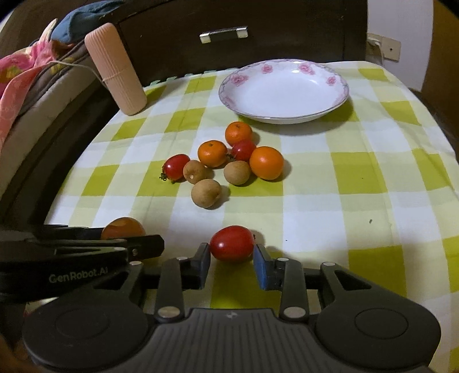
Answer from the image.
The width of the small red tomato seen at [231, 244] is 0.03 meters.
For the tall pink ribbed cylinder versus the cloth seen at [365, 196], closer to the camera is the cloth.
